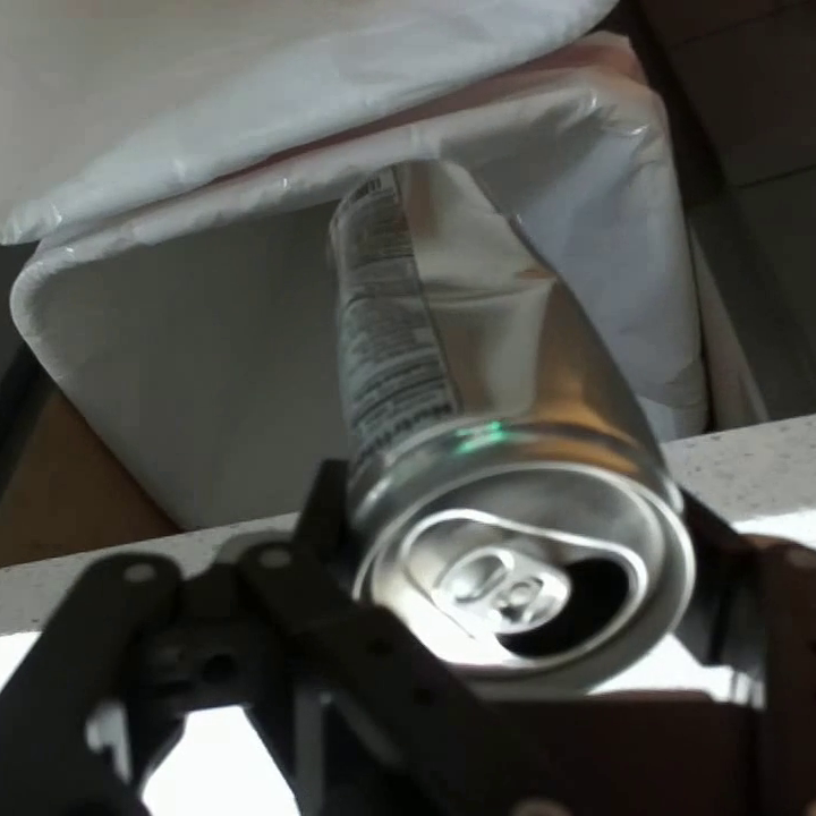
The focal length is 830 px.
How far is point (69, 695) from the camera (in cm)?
9.2
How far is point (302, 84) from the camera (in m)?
0.394
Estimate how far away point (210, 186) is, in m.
0.421
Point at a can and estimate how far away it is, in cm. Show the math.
Position in the image: (515, 500)
Opposite edges: (351, 438), (644, 418)
Size in the image = √((644 − 351)² + (438 − 418)²) = 294 px
Physical size ≈ 5.0 cm
Depth = focal length × physical size / size in the image = 830 × 5.0 / 294 = 14.1 cm
